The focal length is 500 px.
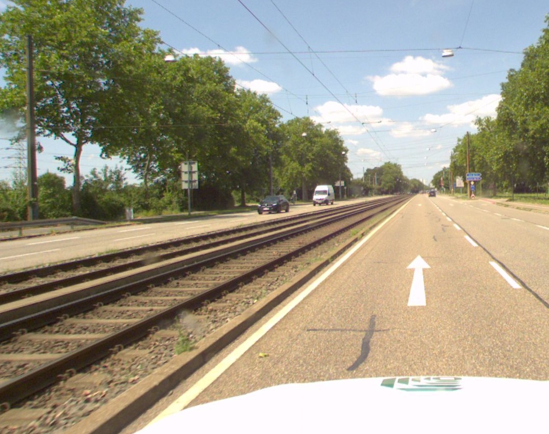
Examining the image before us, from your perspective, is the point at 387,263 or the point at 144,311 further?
the point at 387,263

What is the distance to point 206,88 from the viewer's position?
5843 cm

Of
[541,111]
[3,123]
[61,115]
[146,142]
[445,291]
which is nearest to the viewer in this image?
[445,291]

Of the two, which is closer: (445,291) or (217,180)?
(445,291)

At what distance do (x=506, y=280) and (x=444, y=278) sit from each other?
108 cm

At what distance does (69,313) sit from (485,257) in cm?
781

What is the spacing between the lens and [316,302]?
7118mm

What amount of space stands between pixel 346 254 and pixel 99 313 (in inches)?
235

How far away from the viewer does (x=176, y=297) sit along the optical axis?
27.5 ft

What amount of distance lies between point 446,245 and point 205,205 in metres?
57.4

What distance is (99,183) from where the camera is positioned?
51.4m

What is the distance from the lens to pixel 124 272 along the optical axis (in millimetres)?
11437

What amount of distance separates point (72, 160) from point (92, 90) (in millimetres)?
5577

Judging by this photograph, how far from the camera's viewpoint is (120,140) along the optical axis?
39224 mm

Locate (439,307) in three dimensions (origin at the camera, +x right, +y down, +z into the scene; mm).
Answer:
(2174, 1196, 6295)

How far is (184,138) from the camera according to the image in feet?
166

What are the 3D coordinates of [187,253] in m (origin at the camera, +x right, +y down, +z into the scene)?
(-2.01, 0.90, 14.16)

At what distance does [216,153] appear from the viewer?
6024 centimetres

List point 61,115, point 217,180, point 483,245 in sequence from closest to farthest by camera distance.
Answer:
point 483,245 → point 61,115 → point 217,180

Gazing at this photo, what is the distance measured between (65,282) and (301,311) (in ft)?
16.2

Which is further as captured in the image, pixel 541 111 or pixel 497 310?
pixel 541 111

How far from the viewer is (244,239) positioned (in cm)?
1787

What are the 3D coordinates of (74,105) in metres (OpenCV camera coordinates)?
(-12.12, -7.20, 36.82)
